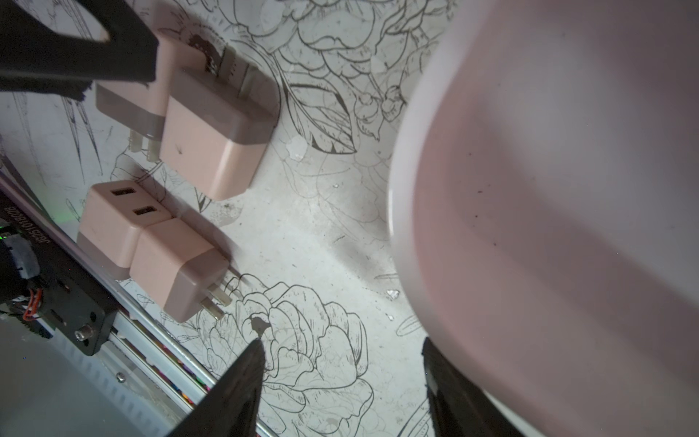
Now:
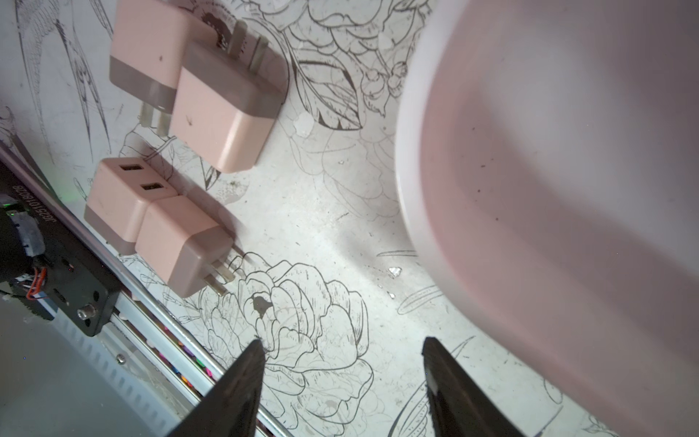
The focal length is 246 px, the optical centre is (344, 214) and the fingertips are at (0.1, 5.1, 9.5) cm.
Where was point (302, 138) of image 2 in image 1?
[295, 161]
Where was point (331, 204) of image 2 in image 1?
[327, 227]
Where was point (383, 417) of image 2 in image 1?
[384, 434]
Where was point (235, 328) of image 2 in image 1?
[234, 347]
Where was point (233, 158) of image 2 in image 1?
[224, 186]
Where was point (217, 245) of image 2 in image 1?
[212, 270]
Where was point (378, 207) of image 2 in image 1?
[375, 231]
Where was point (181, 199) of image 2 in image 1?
[175, 221]
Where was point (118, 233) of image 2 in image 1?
[111, 259]
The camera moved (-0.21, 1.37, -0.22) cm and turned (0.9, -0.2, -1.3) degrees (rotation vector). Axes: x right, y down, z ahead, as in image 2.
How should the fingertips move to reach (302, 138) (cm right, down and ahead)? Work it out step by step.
Same point in image 1: (295, 161)
Lens distortion: small
Without the rotation = (295, 161) rotated by (-0.9, 0.2, 1.3) degrees = (297, 164)
Parallax in y = 164 − 138 = 26 px
Pixels from centre = 164 − 214 = -50 px
Depth = (focal length × move down − pixels from centre × move ahead) ÷ parallax = (246 × 1.37 − (-50) × (-0.22)) ÷ 26 = (337.02 − 11) ÷ 26 = 326.02 ÷ 26 = 12.5 cm
Right of the camera ≈ -2.1 cm
Down from the camera ≈ -3.6 cm
From the fingertips = (right, down, depth) − fingertips = (-2.1, -3.6, 12.5) − (0.1, 5.1, 9.5) = (-2.2, -8.7, 3.0) cm
Would closing now pinch that exact spot? no
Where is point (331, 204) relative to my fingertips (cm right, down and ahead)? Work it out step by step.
Same point in image 1: (327, 227)
Lens distortion: small
Without the rotation = (327, 227) rotated by (-0.9, 0.2, 1.3) degrees = (328, 230)
Parallax in y = 230 − 204 = 26 px
Pixels from centre = 230 − 214 = 16 px
Depth = (focal length × move down − pixels from centre × move ahead) ÷ parallax = (246 × 1.37 − 16 × (-0.22)) ÷ 26 = (337.02 − (-3.52)) ÷ 26 = 340.54 ÷ 26 = 13.1 cm
Right of the camera = (x − centre x) × depth ÷ focal length = (331 − 344) × 13.1 ÷ 246 = -0.7 cm
Down from the camera = (y − centre y) × depth ÷ focal length = (204 − 214) × 13.1 ÷ 246 = -0.5 cm
From the fingertips = (right, down, depth) − fingertips = (-0.7, -0.5, 13.1) − (0.1, 5.1, 9.5) = (-0.8, -5.6, 3.6) cm
Would closing now pinch that exact spot? no
